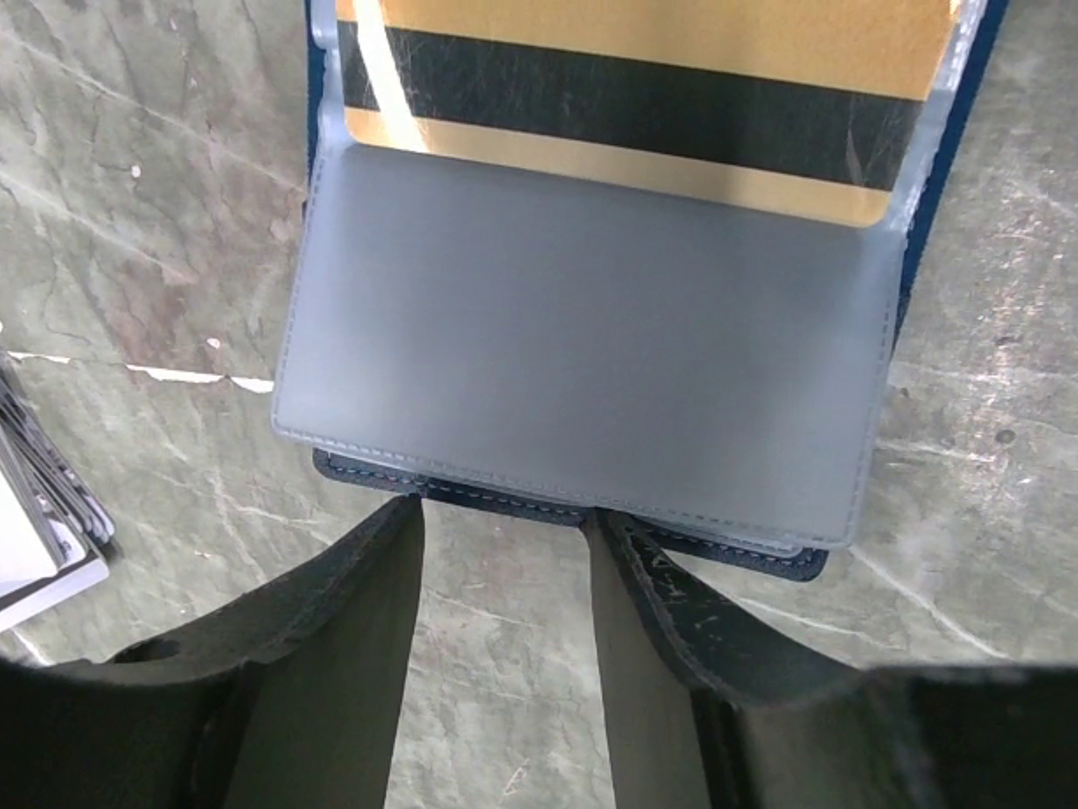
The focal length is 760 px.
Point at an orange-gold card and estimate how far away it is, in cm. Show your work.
Position in the image: (722, 100)
Edges: (346, 113), (919, 113)
Size in the image = 919 - 346 = 573 px
True size ≈ 8.4 cm
Distance = focal length * true size / size in the image = 760 * 8.4 / 573 = 11.1 cm
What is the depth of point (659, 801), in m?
0.07
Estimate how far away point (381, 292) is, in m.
0.12
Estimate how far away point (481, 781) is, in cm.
19.7
